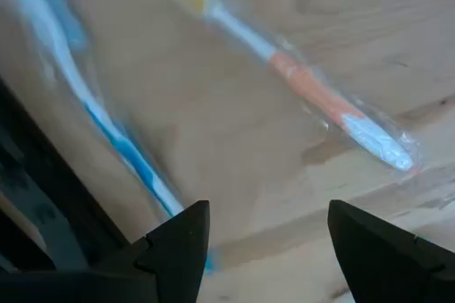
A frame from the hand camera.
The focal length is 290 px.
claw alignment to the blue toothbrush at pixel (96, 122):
left: 89 mm; up: 21 mm
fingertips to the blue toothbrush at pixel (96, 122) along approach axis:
58 mm
